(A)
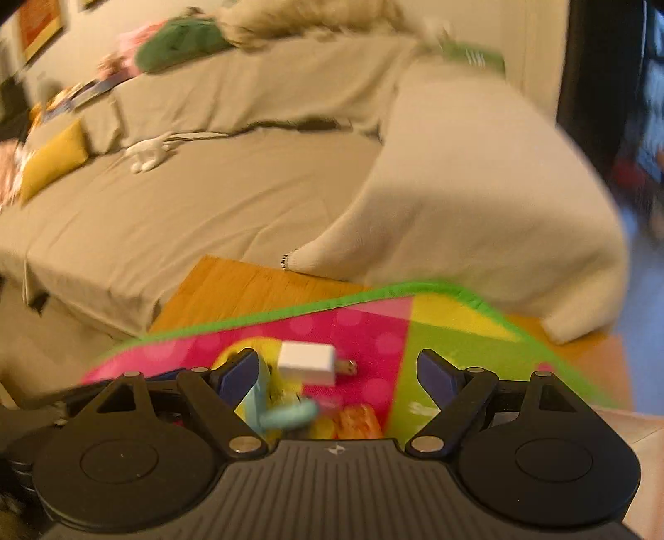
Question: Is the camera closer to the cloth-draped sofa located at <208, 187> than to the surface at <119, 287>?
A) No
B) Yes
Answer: A) No

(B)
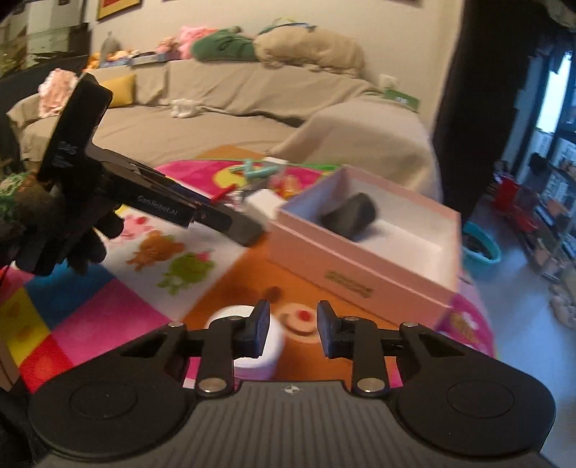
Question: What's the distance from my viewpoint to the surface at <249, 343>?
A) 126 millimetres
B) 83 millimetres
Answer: B) 83 millimetres

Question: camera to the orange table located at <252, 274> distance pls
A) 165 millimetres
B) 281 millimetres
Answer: B) 281 millimetres

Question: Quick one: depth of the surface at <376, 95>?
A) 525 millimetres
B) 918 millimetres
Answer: B) 918 millimetres

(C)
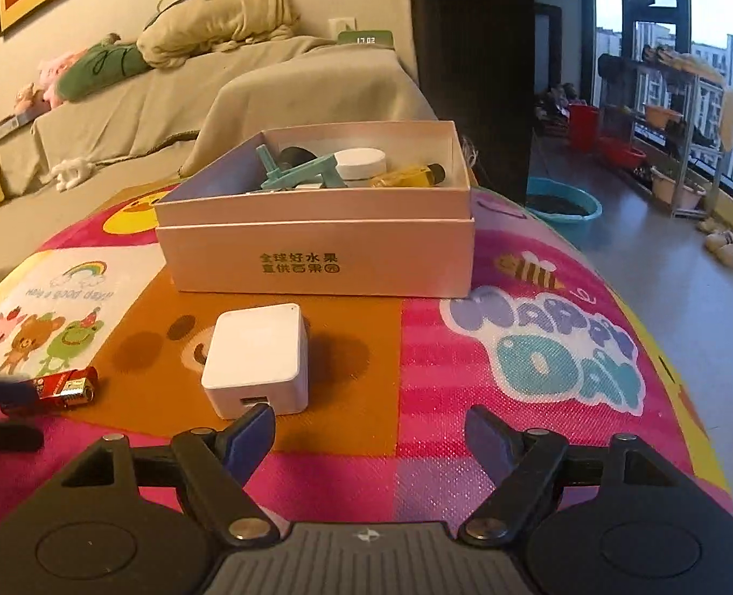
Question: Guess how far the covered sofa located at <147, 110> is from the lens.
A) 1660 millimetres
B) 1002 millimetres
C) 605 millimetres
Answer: B) 1002 millimetres

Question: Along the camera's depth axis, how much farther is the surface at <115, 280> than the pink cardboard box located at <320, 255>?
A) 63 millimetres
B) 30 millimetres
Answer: A) 63 millimetres

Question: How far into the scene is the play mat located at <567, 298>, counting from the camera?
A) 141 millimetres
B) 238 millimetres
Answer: B) 238 millimetres

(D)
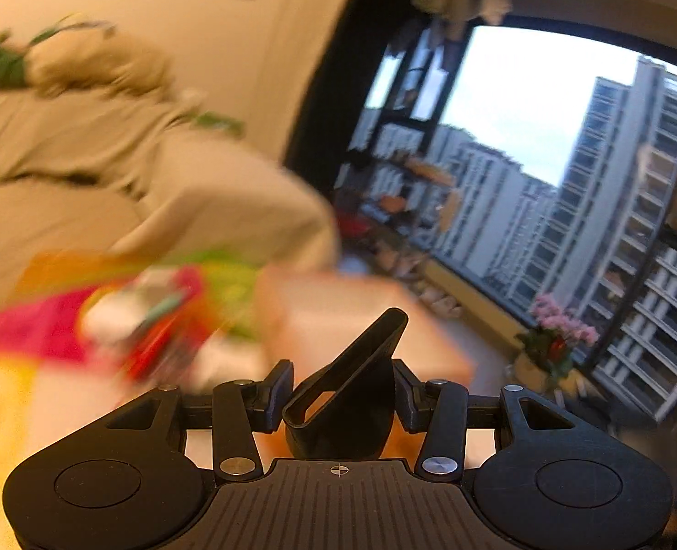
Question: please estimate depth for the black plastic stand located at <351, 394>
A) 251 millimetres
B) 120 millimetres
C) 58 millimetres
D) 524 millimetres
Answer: B) 120 millimetres

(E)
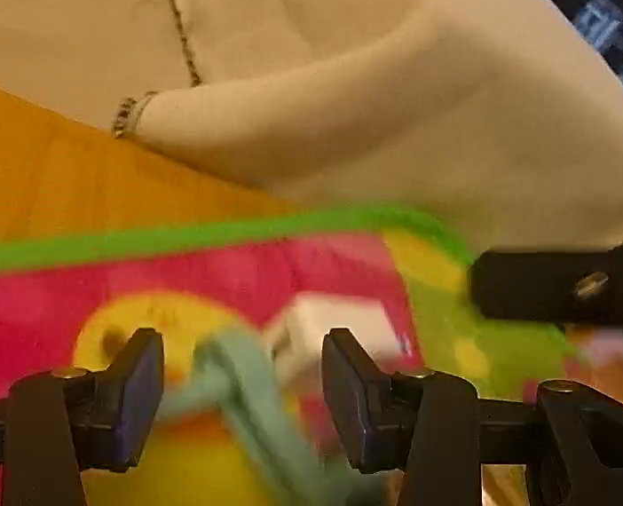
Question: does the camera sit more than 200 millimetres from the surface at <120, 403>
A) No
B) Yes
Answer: A) No

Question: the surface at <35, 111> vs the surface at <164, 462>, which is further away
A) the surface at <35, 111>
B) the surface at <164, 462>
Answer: A) the surface at <35, 111>

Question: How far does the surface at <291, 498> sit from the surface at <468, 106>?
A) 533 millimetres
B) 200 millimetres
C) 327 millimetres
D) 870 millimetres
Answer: B) 200 millimetres

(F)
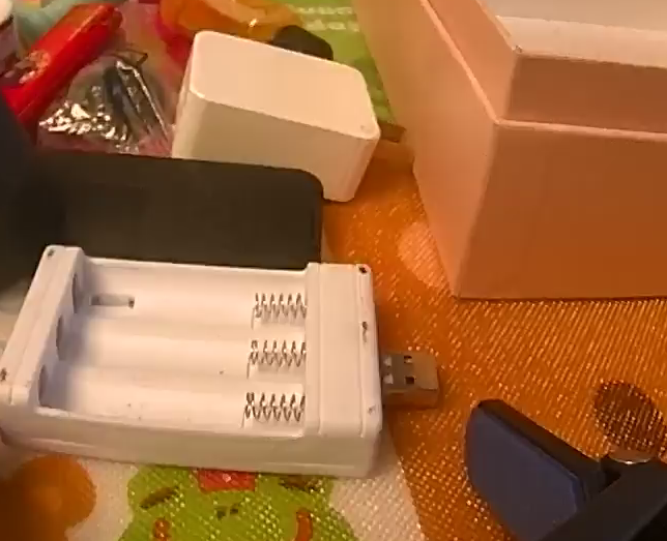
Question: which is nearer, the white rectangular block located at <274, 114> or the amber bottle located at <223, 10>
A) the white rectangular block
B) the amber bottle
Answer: A) the white rectangular block

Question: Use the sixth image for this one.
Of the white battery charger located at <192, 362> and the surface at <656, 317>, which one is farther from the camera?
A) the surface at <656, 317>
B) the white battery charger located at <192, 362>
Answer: A) the surface at <656, 317>

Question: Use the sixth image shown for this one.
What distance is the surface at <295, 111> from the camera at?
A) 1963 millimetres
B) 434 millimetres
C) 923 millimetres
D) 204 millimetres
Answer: D) 204 millimetres

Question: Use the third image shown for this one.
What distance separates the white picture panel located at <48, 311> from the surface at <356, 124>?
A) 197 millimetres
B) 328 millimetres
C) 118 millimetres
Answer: B) 328 millimetres

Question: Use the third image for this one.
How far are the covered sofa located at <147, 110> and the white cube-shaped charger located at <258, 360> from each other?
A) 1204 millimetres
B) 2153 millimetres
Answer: A) 1204 millimetres

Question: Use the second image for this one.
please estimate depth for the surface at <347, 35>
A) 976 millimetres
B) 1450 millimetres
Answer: A) 976 millimetres

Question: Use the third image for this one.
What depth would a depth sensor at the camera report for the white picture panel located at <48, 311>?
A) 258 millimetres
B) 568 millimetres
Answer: A) 258 millimetres

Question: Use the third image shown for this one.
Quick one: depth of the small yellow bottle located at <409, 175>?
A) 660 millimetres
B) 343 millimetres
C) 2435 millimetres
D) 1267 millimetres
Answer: B) 343 millimetres

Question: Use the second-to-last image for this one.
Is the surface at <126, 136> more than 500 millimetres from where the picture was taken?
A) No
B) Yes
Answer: A) No

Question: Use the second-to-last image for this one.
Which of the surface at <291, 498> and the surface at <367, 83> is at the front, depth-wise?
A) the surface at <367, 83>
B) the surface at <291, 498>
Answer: B) the surface at <291, 498>

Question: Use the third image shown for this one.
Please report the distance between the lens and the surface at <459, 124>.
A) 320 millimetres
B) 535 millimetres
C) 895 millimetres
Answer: C) 895 millimetres

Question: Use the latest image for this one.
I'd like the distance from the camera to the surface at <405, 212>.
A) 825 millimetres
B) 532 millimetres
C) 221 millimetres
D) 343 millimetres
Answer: C) 221 millimetres

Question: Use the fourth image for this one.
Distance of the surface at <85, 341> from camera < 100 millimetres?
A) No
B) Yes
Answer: A) No

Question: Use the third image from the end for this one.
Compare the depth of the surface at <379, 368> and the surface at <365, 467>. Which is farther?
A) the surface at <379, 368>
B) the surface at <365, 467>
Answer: A) the surface at <379, 368>

